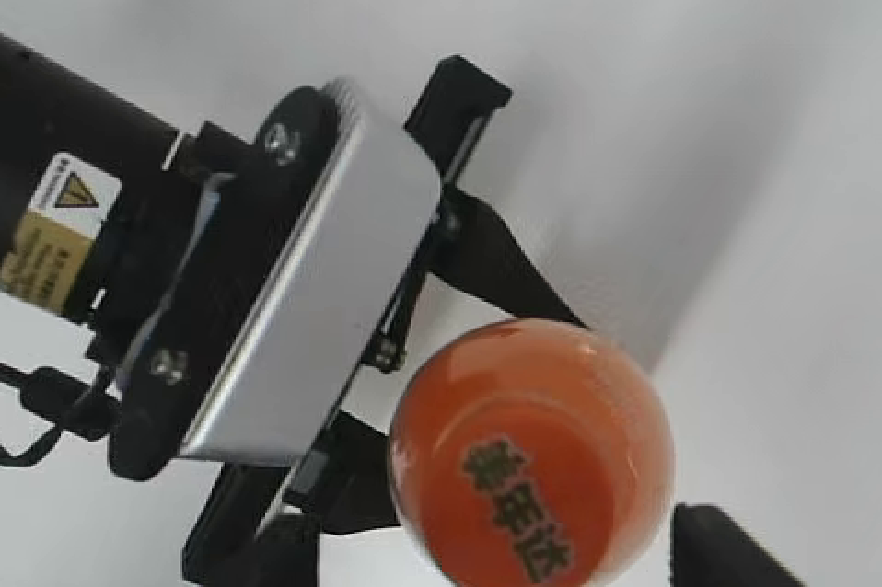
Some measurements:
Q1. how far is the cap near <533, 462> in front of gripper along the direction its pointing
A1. 0.9 centimeters

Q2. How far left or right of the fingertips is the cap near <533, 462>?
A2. 0.5 centimeters right

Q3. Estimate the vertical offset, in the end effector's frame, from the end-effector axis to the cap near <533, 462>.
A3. 1.3 centimeters up

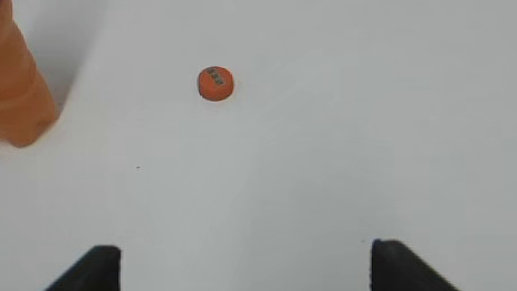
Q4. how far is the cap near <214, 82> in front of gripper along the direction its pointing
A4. 33.5 centimeters

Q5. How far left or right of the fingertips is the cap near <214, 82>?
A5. 2.1 centimeters left

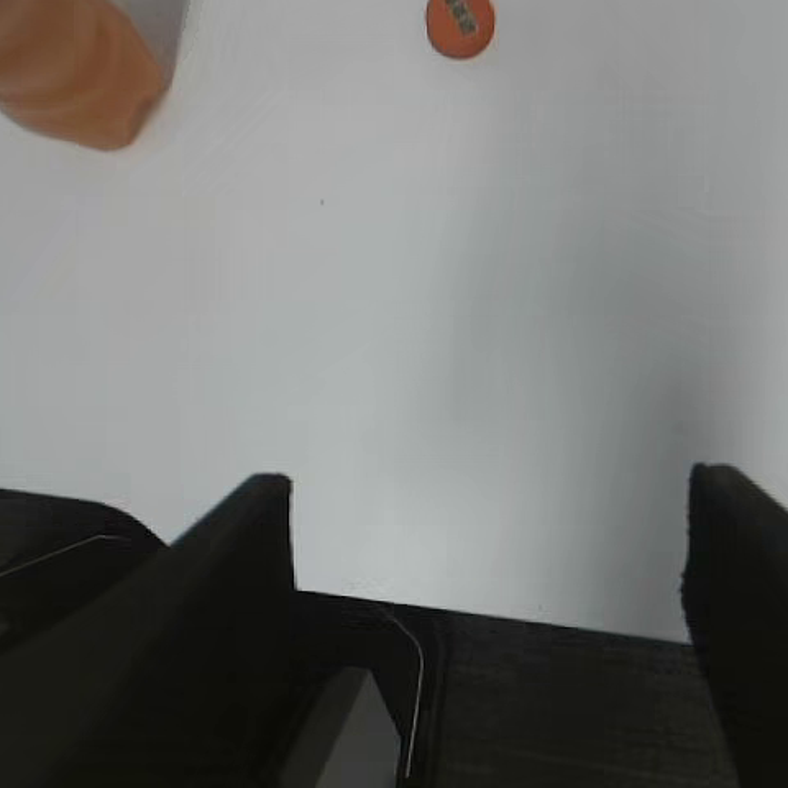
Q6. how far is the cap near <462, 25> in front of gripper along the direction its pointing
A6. 28.0 centimeters

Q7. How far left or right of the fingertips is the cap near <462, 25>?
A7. 0.9 centimeters left

